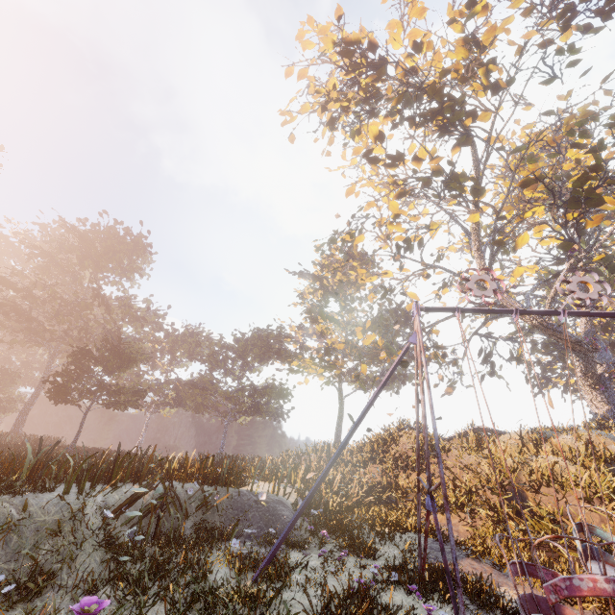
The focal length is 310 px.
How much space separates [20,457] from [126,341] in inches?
682

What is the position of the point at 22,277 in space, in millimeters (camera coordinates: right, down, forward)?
(-33125, -3519, 35750)

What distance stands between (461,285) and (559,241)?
771 cm

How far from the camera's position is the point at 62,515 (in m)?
6.01

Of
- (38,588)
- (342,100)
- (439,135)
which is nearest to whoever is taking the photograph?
(38,588)

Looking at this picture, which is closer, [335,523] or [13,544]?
[13,544]

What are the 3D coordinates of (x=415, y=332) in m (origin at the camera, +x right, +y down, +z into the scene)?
(2.78, 0.63, 7.91)

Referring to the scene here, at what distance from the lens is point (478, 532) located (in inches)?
478

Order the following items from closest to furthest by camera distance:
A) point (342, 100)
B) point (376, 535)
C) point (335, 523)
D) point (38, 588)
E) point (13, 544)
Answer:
point (38, 588)
point (13, 544)
point (376, 535)
point (335, 523)
point (342, 100)

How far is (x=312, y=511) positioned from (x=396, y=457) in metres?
10.6

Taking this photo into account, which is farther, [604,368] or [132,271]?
[132,271]

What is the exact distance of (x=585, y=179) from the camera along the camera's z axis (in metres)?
13.9

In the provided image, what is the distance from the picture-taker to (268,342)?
138ft

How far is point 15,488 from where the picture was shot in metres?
6.02

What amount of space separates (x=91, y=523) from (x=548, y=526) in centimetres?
1425

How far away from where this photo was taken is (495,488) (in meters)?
12.9

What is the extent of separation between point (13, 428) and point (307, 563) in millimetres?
40549

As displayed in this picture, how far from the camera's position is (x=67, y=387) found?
22781 millimetres

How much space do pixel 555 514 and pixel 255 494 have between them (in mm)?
10628

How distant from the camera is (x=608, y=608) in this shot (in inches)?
247

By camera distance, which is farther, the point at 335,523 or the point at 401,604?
the point at 335,523

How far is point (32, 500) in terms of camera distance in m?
6.03

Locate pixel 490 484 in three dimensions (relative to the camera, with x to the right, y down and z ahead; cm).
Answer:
(818, 792, 1374)
